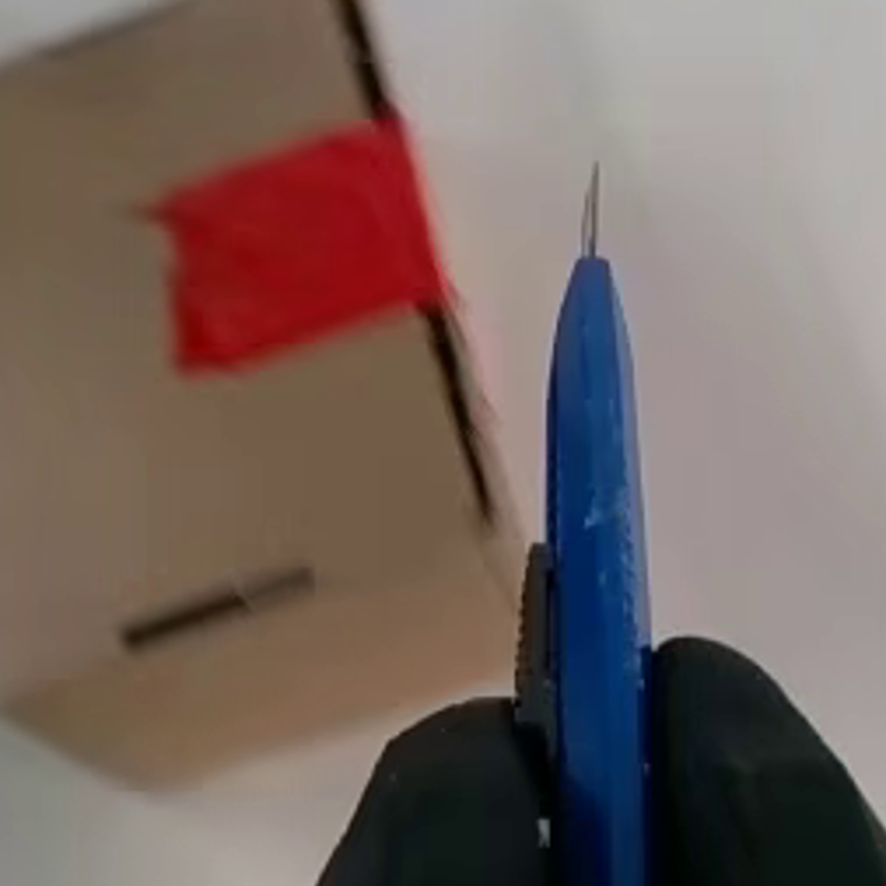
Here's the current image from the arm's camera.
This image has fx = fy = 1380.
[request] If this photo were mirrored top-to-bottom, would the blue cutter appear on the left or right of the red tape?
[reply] right
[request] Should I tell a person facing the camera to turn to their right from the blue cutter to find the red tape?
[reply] yes
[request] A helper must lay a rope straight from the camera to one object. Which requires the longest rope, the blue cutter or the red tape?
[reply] the red tape
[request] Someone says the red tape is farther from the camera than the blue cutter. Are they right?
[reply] yes
